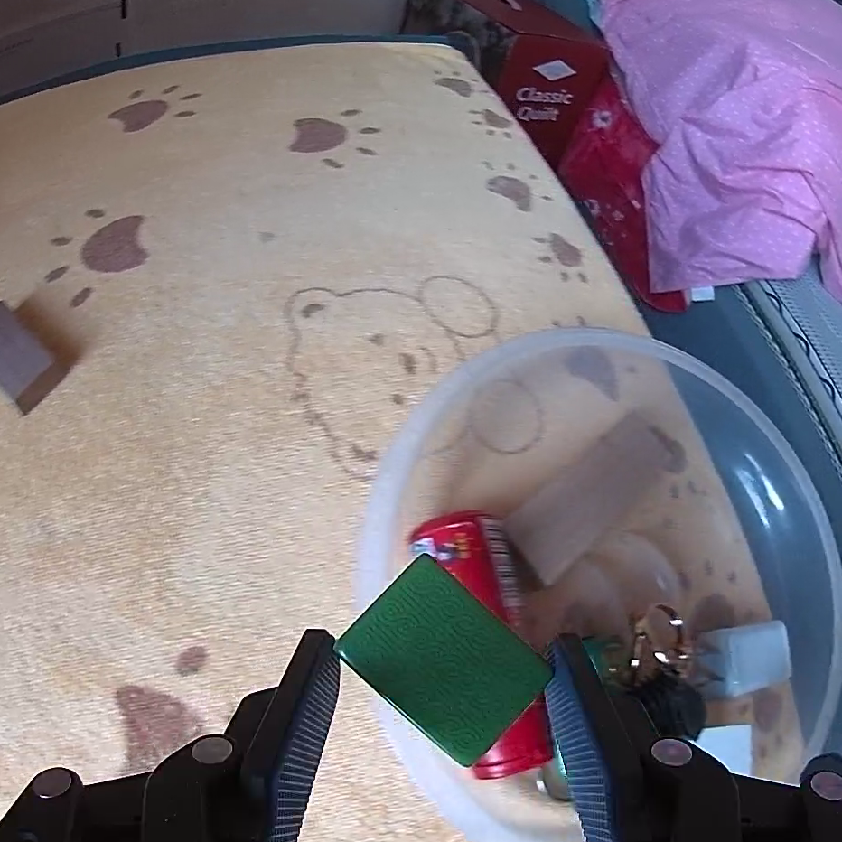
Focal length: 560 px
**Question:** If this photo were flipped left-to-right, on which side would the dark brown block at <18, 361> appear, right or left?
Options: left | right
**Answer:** right

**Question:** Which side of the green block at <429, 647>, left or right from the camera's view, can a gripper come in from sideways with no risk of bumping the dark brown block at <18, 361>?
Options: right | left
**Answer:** right

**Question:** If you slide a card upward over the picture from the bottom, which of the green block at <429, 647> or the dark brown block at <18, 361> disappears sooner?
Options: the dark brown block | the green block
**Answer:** the green block

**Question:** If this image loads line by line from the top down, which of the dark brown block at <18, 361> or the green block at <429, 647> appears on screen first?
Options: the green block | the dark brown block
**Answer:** the dark brown block

